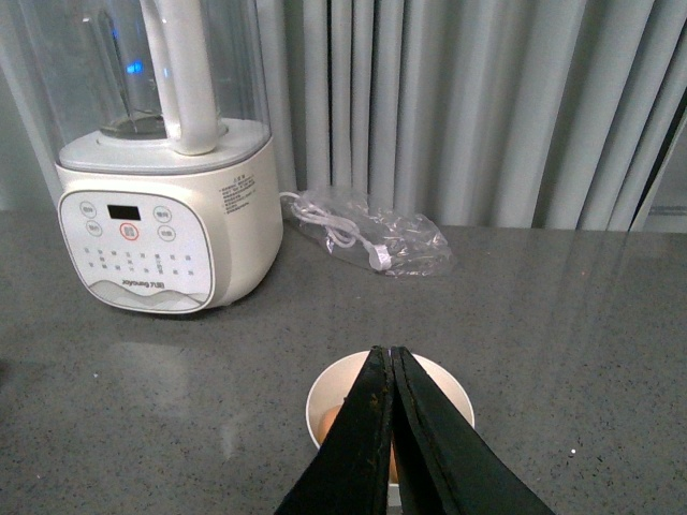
Which object, the surface at [136, 215] or the surface at [588, 59], has more distance to the camera?

The surface at [588, 59].

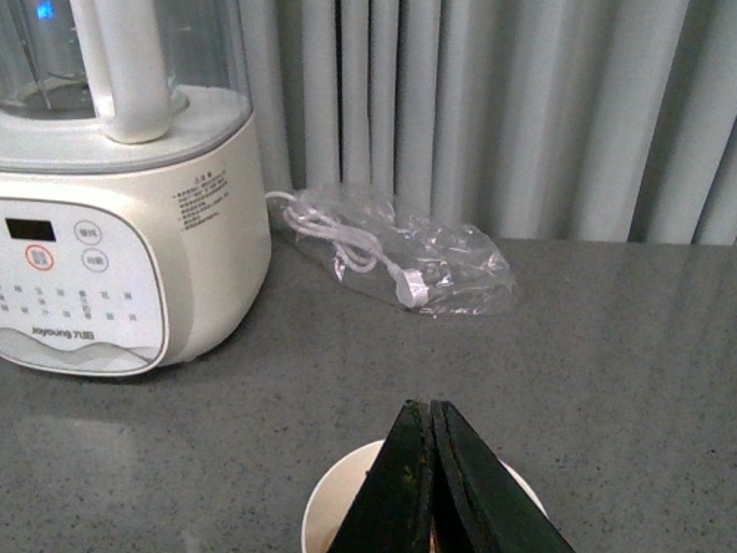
Which object, the surface at [444, 376] or the surface at [42, 522], has more distance to the camera?

The surface at [444, 376].

